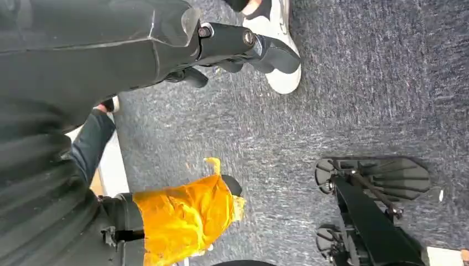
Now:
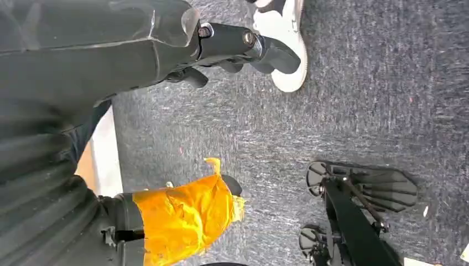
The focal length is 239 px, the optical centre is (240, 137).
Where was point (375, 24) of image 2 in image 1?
[361, 17]
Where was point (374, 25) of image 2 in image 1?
[360, 18]
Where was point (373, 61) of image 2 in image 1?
[365, 52]
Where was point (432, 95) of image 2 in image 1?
[428, 77]
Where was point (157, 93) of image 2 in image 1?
[159, 112]
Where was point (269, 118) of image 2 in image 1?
[270, 122]
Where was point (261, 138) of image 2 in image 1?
[265, 142]
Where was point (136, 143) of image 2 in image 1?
[143, 164]
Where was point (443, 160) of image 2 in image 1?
[450, 141]
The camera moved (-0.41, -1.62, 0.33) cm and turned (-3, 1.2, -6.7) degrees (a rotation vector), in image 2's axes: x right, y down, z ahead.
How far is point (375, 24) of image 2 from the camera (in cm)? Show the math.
Match in image 1: (361, 17)
Lens distortion: small
Without the rotation = (361, 17) rotated by (3, -1.2, 6.7) degrees = (372, 17)
Disparity in y = 17 - 24 = -7 px, too small to triangulate
Estimated depth: about 49.6 cm
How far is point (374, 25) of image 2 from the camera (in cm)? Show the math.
Match in image 1: (360, 18)
Lens distortion: small
Without the rotation = (360, 18) rotated by (3, -1.2, 6.7) degrees = (371, 18)
Disparity in y = 18 - 25 = -7 px, too small to triangulate
Estimated depth: about 49.7 cm
